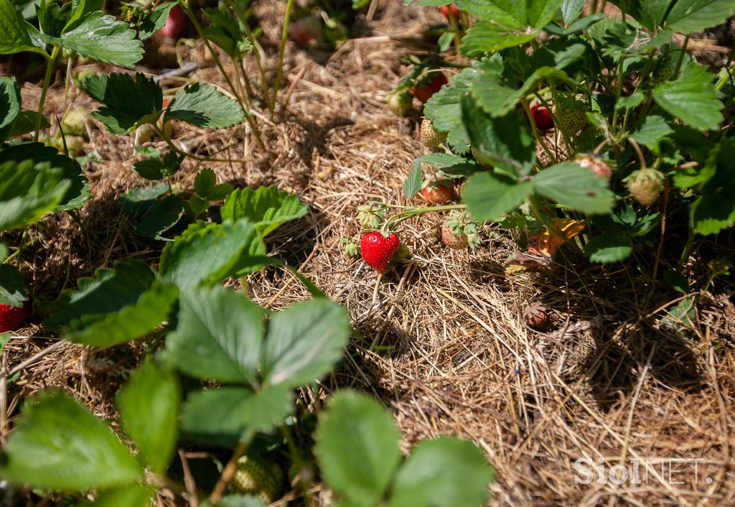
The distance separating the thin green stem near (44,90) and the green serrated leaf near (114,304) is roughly 19.5 centimeters.
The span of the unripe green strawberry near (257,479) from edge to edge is 2.6 centimeters.
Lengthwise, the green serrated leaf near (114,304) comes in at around 7.4 centimeters.
